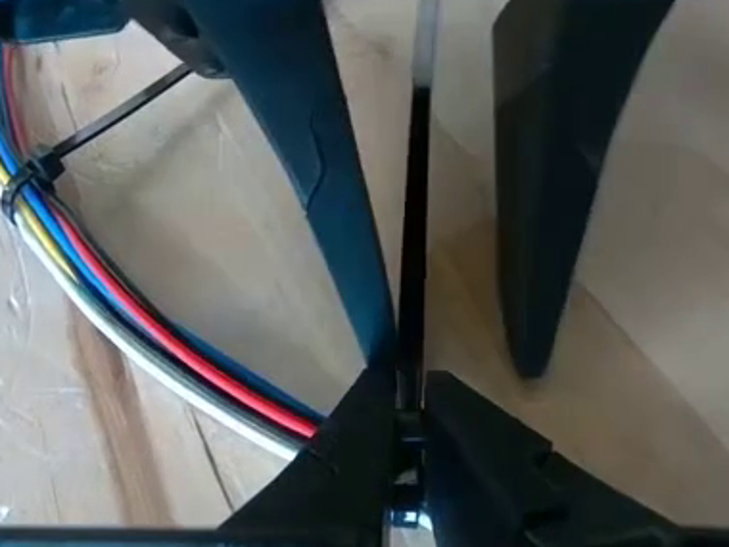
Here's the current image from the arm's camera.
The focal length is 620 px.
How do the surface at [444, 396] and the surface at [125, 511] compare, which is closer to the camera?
The surface at [444, 396].

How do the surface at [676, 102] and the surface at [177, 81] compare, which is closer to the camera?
The surface at [676, 102].

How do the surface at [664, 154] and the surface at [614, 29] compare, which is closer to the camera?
The surface at [614, 29].

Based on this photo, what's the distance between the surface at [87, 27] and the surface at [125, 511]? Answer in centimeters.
Roughly 10.2 cm.

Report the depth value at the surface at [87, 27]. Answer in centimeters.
Roughly 13.5 cm.

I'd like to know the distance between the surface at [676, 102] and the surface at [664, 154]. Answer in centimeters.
Roughly 1.6 cm.

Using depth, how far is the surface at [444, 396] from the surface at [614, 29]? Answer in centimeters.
Roughly 6.0 cm.

